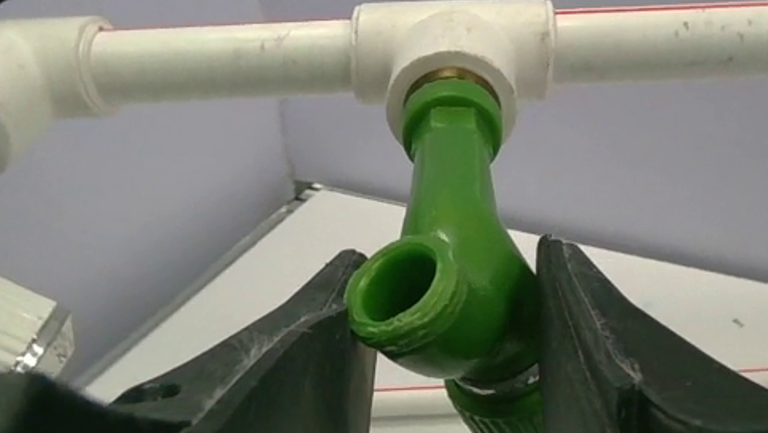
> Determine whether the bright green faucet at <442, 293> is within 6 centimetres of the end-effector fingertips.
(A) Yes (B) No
A
